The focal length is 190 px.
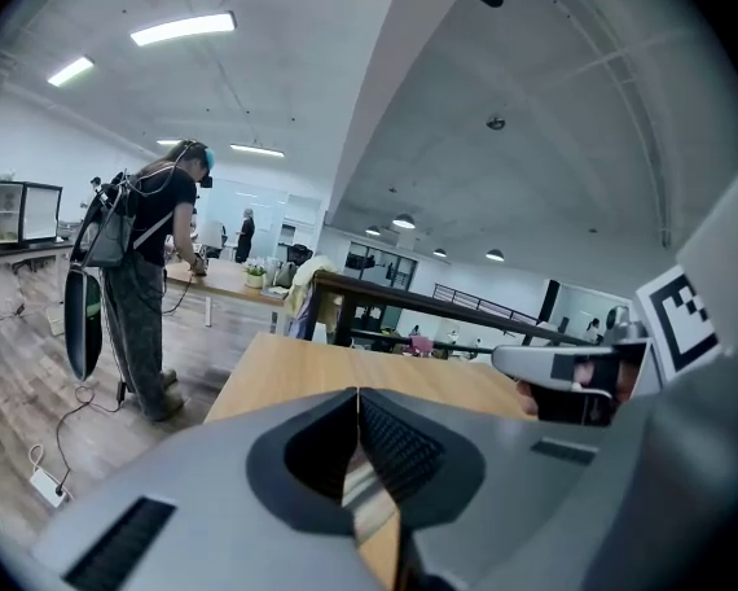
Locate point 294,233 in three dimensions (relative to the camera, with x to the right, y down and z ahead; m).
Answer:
(-1.904, -1.590, 4.648)

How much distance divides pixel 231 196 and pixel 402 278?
571.3cm

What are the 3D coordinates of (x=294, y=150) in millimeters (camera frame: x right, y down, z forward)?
(-1760, -3530, 3857)

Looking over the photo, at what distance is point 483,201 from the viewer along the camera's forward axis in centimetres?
399.8

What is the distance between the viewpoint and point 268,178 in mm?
4053

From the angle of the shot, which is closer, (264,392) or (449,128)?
(264,392)

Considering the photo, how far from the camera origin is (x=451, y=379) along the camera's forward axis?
2.356ft

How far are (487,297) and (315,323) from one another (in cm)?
598.5

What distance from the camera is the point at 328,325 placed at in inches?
36.27

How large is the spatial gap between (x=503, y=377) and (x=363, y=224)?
241.65 inches

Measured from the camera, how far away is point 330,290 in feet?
2.58

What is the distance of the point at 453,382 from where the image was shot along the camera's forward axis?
0.69 meters

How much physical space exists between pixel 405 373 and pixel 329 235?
6.20 metres

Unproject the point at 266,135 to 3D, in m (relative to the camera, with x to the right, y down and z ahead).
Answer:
(-2.344, -3.761, 3.383)

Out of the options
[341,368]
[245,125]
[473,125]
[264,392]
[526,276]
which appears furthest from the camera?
[526,276]

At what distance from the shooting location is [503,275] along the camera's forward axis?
5.18 meters

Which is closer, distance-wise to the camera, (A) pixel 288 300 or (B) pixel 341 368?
(B) pixel 341 368

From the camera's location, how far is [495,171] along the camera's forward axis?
2.87 metres

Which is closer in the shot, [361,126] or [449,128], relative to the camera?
[361,126]

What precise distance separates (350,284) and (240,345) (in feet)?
5.39

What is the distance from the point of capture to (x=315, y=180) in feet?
14.42

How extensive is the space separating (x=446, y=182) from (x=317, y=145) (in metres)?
3.03

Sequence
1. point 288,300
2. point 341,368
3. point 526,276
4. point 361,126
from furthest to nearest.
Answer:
point 526,276 > point 361,126 > point 288,300 > point 341,368
